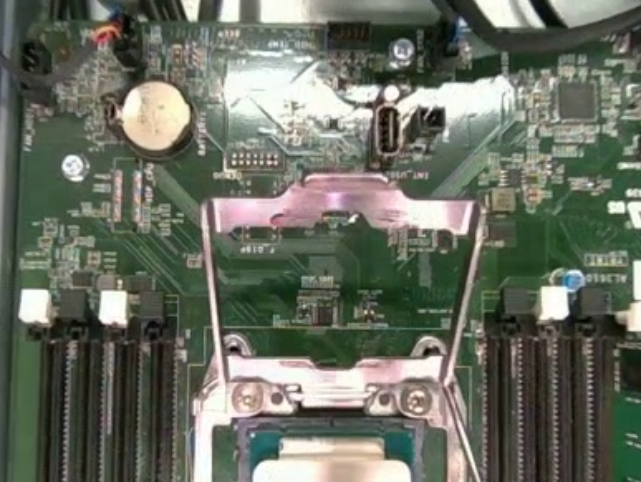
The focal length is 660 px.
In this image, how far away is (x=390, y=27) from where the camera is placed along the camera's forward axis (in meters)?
0.196

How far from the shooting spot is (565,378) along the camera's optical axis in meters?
0.183

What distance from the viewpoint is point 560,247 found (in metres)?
0.191

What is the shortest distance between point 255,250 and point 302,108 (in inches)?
1.72

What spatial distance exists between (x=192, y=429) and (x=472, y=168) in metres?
0.109

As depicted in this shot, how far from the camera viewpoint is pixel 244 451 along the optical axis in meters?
0.177

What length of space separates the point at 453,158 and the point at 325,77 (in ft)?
0.145

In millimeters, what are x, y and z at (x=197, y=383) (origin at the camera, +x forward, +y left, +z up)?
(183, 34, -40)

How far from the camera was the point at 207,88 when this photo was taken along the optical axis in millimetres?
193

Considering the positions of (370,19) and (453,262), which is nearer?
(453,262)

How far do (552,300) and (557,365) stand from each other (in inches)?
0.95

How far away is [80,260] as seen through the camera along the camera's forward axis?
186 millimetres

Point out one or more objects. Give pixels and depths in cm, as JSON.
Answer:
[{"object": "cpu cover", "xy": [342, 204], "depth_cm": 18.6}]

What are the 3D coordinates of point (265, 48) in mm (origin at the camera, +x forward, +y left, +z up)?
(194, 16, 56)

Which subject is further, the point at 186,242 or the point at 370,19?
the point at 370,19

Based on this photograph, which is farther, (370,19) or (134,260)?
(370,19)

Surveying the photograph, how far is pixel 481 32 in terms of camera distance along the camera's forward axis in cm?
17.6

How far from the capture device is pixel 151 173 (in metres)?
0.189
